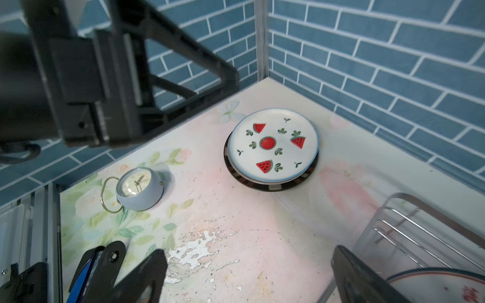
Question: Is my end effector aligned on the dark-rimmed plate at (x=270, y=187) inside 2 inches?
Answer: no

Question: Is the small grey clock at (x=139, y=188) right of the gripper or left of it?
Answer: left

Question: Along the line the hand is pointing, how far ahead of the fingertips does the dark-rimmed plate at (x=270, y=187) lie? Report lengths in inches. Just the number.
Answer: 9.0

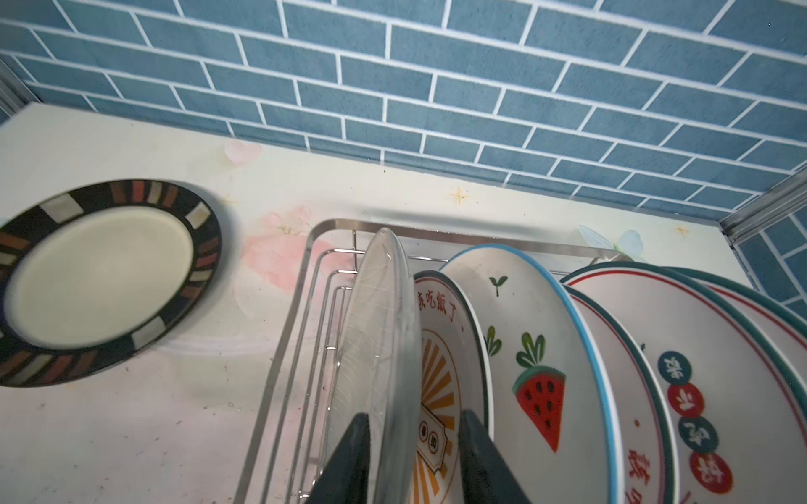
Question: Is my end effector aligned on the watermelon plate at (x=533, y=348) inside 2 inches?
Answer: no

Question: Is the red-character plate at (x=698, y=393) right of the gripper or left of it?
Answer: right

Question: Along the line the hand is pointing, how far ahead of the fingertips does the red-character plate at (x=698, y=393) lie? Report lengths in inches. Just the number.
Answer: 2.0

